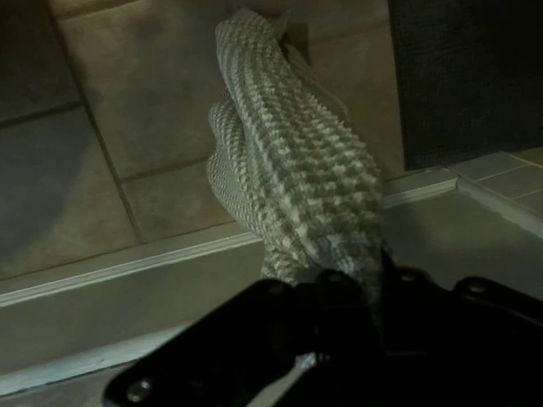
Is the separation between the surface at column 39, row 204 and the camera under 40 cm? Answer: No
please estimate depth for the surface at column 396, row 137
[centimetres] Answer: 82 cm.
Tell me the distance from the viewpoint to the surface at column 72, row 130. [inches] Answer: I'd say 31 in.
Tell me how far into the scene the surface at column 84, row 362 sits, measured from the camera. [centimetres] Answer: About 57 cm.
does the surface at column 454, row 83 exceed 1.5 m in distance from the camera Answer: No
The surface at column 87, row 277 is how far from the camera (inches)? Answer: Looks like 31 in.
